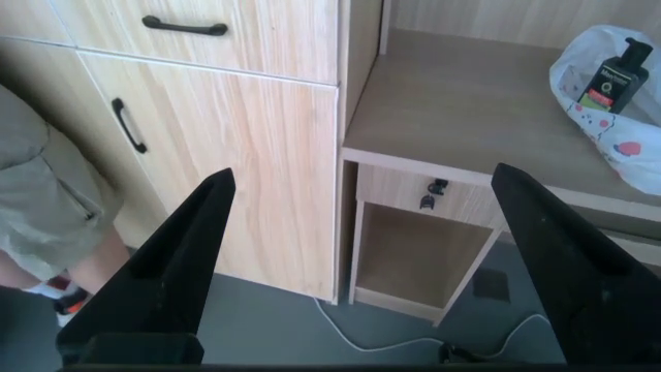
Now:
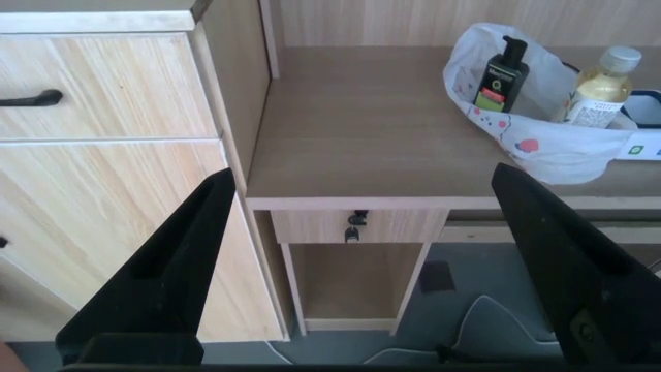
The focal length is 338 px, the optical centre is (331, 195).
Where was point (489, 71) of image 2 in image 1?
[601, 73]
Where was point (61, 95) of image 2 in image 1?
[226, 29]
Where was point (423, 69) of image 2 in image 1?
[528, 67]
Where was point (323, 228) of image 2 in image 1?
[402, 192]
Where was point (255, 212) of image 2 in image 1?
[345, 162]
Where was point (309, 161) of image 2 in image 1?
[402, 128]
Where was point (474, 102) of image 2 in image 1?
[578, 101]
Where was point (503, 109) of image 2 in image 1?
[609, 111]
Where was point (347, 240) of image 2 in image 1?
[421, 208]
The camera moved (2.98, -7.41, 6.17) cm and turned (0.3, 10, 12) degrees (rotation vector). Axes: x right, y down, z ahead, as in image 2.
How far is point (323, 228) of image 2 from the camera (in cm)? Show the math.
In image 1: (402, 192)
Lens distortion: small
Without the rotation = (402, 192) rotated by (-0.3, -10, -12) degrees = (340, 185)
Parallax in y = 185 - 228 = -43 px
Pixels from centre = 185 - 195 = -10 px
Depth = (focal length * move down - pixels from centre * move ahead) / parallax = (338 * (-7.41) - (-10) * 6.17) / (-43) = (-2504.58 - (-61.7)) / (-43) = -2442.88 / (-43) = 56.8 cm
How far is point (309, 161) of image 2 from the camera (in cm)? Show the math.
In image 1: (402, 128)
Lens distortion: small
Without the rotation = (402, 128) rotated by (-0.3, -10, -12) degrees = (327, 124)
Parallax in y = 124 - 161 = -37 px
Pixels from centre = 124 - 195 = -71 px
Depth = (focal length * move down - pixels from centre * move ahead) / parallax = (338 * (-7.41) - (-71) * 6.17) / (-37) = (-2504.58 - (-438.07)) / (-37) = -2066.51 / (-37) = 55.9 cm
